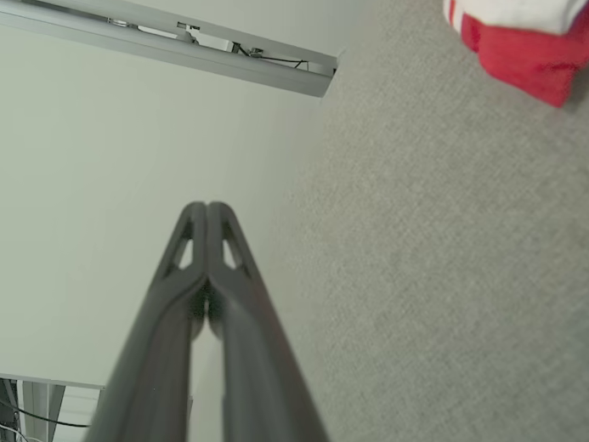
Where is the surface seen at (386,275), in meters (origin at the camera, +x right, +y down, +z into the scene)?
(0.048, 0.029, 0.241)

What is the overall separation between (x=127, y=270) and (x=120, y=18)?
538 millimetres

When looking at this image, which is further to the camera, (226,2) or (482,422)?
(226,2)

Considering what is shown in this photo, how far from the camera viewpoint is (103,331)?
1.015 metres

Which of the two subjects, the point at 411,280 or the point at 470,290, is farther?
the point at 411,280

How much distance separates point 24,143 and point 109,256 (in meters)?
0.301

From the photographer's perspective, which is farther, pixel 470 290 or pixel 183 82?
pixel 183 82

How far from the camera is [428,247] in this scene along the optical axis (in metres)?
0.215

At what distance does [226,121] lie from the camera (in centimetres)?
71.3

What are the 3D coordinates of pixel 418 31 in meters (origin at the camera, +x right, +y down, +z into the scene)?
(0.072, -0.112, 0.255)

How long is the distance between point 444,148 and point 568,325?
9.4 centimetres

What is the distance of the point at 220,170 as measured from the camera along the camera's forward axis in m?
0.773

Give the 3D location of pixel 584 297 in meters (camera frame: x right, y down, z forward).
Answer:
(0.089, 0.023, 0.148)

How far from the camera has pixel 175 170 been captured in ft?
2.490

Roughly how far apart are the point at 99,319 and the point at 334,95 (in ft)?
2.865

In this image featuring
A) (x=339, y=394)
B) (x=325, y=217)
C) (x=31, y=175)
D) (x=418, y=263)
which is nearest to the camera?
(x=418, y=263)

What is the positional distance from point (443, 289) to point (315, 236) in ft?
0.480

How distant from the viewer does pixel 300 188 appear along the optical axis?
0.396 m

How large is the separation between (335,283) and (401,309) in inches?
2.88

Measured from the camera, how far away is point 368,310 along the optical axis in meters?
0.251

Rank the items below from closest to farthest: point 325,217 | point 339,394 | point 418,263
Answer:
point 418,263, point 339,394, point 325,217

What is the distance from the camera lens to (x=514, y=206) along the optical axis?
17.5 cm

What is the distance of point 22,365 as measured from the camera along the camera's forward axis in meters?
1.066
